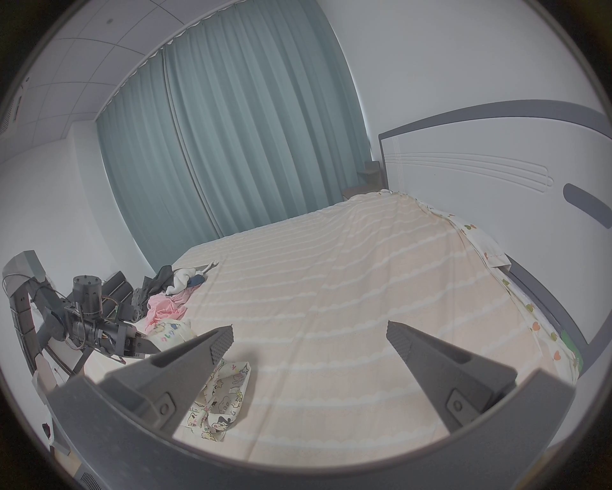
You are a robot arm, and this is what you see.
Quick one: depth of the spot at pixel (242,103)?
The estimated depth of the spot at pixel (242,103) from the camera is 45.2 inches.
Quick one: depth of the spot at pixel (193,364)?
The estimated depth of the spot at pixel (193,364) from the camera is 2.1 inches.
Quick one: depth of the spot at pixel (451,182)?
The estimated depth of the spot at pixel (451,182) from the camera is 19.4 inches.
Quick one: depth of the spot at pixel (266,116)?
The estimated depth of the spot at pixel (266,116) from the camera is 47.8 inches.
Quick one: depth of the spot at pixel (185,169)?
The estimated depth of the spot at pixel (185,169) from the camera is 55.4 inches.
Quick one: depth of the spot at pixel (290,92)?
The estimated depth of the spot at pixel (290,92) from the camera is 44.2 inches.
